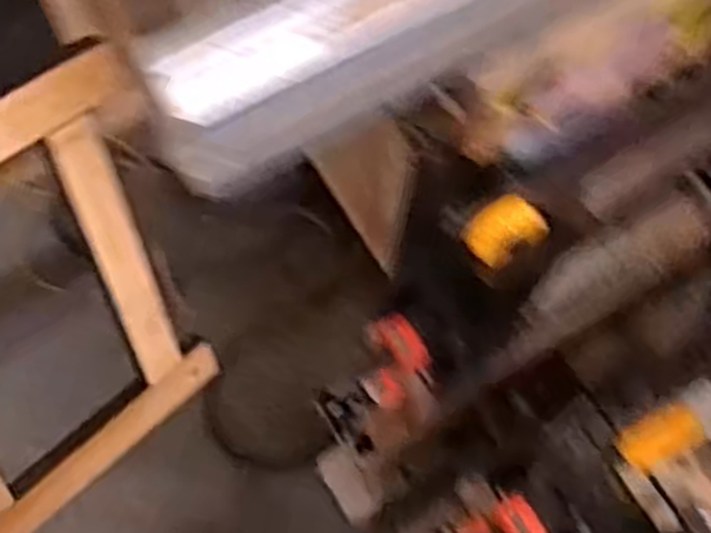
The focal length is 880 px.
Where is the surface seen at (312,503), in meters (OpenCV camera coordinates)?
(-0.077, 0.404, 1.584)

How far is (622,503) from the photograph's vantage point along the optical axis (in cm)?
80.7

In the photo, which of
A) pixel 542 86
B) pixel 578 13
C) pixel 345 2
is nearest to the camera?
pixel 345 2

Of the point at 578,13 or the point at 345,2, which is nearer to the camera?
the point at 345,2

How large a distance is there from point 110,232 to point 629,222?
0.77m

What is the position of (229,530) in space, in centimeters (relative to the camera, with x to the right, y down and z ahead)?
(-22.2, 45.5, 159.6)

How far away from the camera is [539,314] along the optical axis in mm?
1081

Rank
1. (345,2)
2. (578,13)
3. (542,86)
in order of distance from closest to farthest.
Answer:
(345,2) → (578,13) → (542,86)

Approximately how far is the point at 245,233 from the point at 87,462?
113.9 cm

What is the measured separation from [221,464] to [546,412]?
25.12 inches

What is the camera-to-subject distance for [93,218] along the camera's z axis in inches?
17.77

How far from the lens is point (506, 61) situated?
0.46 m

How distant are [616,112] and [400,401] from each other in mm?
650

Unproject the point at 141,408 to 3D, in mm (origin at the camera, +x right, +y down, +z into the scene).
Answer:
(-126, 82, 527)

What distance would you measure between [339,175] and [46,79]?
3.941ft

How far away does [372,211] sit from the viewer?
160.5 centimetres

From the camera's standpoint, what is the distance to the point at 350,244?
1605mm

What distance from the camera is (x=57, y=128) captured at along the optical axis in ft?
1.33

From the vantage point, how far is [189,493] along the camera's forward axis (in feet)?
5.33

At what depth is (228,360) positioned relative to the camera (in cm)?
166.9

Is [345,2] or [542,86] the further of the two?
[542,86]

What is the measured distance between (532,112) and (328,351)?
113.3cm
